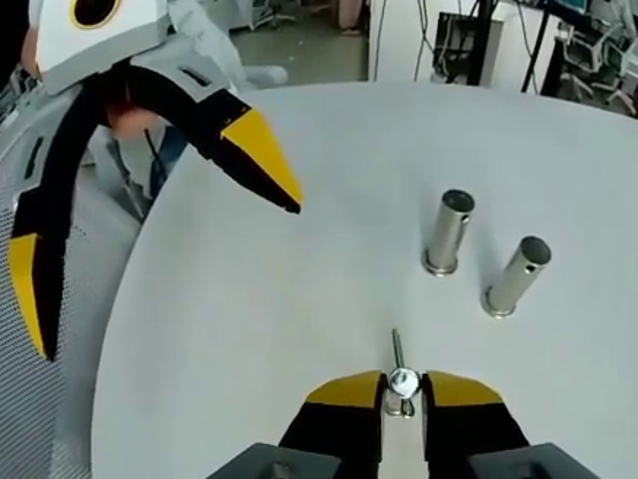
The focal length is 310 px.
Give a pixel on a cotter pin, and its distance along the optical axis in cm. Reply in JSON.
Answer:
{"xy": [396, 348], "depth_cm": 17.7}

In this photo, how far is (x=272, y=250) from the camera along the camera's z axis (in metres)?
0.238

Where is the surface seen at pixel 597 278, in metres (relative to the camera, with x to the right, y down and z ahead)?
(0.223, 0.034, 0.174)

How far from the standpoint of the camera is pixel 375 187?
264 mm

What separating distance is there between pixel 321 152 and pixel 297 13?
474.5 centimetres

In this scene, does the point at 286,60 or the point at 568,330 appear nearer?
the point at 568,330

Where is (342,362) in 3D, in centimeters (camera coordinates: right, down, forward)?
(1.2, 7.5, 17.7)

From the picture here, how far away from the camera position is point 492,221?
225mm

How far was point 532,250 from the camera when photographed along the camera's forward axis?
0.435ft

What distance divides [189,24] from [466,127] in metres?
0.851

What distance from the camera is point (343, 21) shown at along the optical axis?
2.901 metres

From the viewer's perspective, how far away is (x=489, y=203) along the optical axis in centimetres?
23.7

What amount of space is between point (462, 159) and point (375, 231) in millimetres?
128

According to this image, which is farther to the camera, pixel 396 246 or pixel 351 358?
pixel 396 246

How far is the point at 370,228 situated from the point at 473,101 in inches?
10.51

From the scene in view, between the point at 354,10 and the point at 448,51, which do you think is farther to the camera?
the point at 354,10

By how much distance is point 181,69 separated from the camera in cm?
13.2

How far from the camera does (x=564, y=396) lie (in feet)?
0.431
